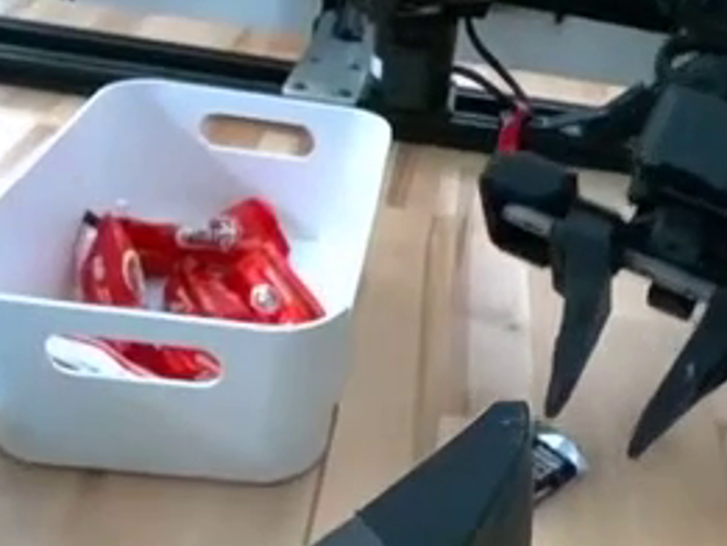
Operator: Depth check: is the surface at <371, 458> in front of the surface at <277, 215> from the camera's point of view?
Robot: yes
Operator: For the surface at <513, 330> and the surface at <650, 190>, which is farther from the camera?
Robot: I'd go with the surface at <513, 330>.
Operator: Give the depth of the surface at <552, 433> relative to the camera.
Robot: It's about 38.7 centimetres away.
Operator: Tell me the distance from the viewpoint to the surface at <277, 151>.
Robot: About 49.0 centimetres from the camera.
